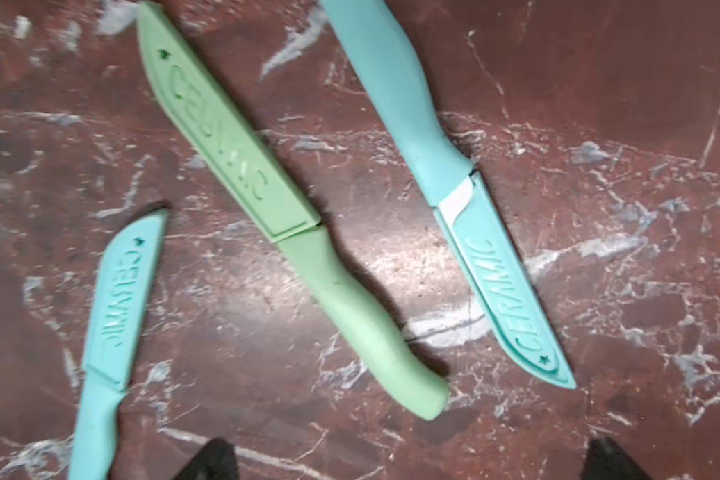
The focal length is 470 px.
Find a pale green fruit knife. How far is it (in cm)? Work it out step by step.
Location: (240, 160)
Edge pixels: (137, 28), (436, 415)
Span in pixels = √((436 − 137)² + (415 − 28)²) = 489 px
Real span ≈ 16.7 cm
Distance = focal length × real span / span in pixels = 470 × 16.7 / 489 = 16.1 cm
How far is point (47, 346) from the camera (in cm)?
21.4
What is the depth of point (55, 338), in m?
0.212
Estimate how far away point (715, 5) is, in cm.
13.3
